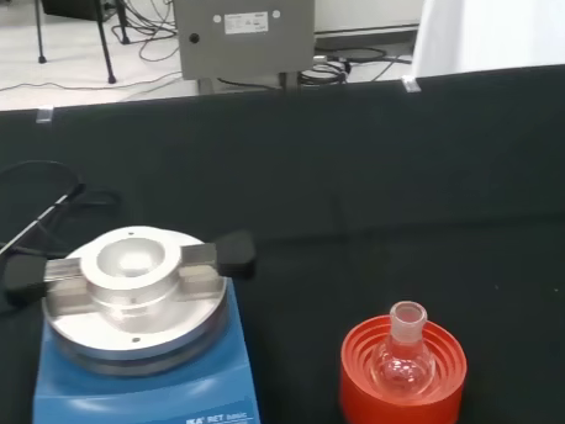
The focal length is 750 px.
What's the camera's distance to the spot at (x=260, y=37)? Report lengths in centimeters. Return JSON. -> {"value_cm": 244.6}
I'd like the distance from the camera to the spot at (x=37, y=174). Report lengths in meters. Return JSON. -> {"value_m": 0.882}
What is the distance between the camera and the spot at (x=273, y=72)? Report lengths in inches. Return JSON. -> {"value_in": 98.9}
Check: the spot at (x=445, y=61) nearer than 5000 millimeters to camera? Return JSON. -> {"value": true}
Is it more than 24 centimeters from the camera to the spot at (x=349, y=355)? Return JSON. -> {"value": true}
